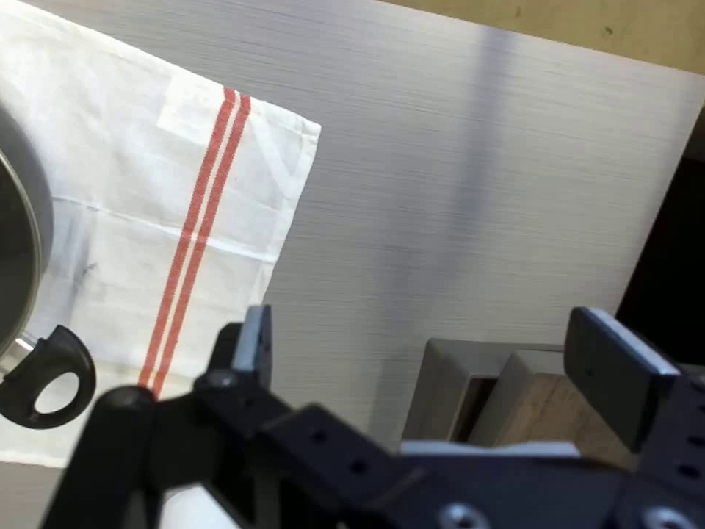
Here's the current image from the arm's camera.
Seen from the camera, the point at <119, 503> lies at a depth of 8.0 cm.
Seen from the camera, the point at <322, 491> lies at a depth of 8.2 cm.
Seen from the camera, the point at <115, 242> lies at a depth of 45.9 cm.
Seen from the camera, the point at <450, 293> lies at a depth of 57.6 cm.
Seen from the camera, the point at <323, 52> lies at a depth of 45.2 cm.
Seen from the camera, the point at <57, 476> lies at a depth of 48.4 cm.
Looking through the camera, the point at <609, 37> is about 140.5 cm away.
